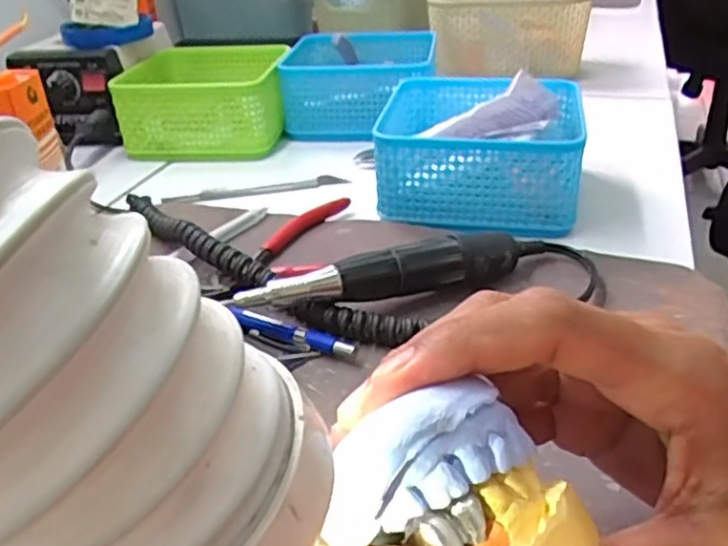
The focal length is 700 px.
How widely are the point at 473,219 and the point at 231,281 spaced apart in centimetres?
15.7

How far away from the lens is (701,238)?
4.643 ft

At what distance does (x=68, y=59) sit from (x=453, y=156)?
0.35 meters

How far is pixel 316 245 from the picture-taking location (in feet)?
1.46

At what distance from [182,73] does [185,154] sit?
112mm

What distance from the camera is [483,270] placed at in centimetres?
37.5

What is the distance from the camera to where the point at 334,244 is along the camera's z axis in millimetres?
444

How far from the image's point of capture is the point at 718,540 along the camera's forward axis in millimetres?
175

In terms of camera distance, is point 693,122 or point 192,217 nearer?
point 192,217

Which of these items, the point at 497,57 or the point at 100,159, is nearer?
the point at 100,159

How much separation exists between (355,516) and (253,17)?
0.76 m

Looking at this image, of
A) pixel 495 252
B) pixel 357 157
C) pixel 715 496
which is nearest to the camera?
pixel 715 496

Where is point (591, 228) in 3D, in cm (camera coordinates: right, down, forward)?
(14.2, -2.8, 43.7)

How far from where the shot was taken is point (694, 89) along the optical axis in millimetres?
2071

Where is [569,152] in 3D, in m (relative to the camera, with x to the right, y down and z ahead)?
(0.119, -0.070, 0.406)

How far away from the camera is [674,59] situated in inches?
71.23

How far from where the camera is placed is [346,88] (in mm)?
574

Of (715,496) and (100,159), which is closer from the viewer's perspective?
(715,496)

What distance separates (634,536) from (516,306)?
0.07 m

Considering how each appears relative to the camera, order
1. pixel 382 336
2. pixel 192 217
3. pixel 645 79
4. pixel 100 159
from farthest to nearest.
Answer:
1. pixel 645 79
2. pixel 100 159
3. pixel 192 217
4. pixel 382 336

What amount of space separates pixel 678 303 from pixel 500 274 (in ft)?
0.30

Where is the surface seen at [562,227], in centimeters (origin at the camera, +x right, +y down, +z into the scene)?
(12.3, -2.8, 43.3)

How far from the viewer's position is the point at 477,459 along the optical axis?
0.15m
